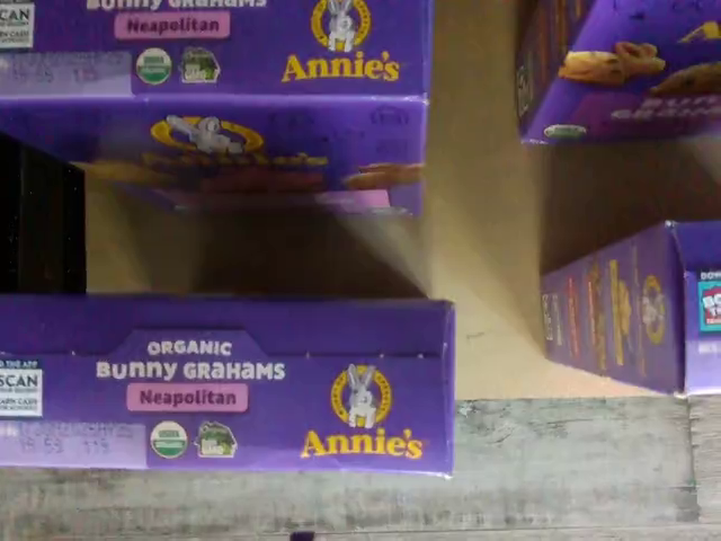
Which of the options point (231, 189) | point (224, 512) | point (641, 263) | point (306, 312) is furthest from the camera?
point (224, 512)

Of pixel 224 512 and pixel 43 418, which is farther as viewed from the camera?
pixel 224 512

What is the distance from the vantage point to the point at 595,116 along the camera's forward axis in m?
0.33

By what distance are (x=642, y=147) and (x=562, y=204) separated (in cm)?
5.3

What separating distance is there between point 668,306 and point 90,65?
16.9cm

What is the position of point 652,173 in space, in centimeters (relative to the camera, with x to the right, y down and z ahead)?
(15.3, -5.9, 37.1)

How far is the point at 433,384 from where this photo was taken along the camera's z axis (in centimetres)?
17.2

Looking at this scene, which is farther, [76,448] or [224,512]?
[224,512]

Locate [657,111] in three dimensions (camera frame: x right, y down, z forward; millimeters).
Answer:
(133, -80, 318)

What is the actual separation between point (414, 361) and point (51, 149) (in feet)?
0.50

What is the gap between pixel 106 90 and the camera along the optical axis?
0.622 feet

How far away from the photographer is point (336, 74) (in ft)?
0.60

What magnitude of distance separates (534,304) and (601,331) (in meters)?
0.12

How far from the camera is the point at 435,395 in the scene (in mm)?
172

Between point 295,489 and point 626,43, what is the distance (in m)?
0.33

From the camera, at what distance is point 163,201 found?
13.20 inches

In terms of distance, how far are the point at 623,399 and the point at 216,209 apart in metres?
0.28

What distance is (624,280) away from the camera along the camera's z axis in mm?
214

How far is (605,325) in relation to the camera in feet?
0.79

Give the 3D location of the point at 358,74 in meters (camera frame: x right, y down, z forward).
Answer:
(-0.003, -0.056, 0.183)

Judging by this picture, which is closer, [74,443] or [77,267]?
[74,443]

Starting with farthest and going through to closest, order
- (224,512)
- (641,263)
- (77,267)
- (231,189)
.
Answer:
(224,512)
(77,267)
(231,189)
(641,263)

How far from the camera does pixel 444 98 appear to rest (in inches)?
15.16
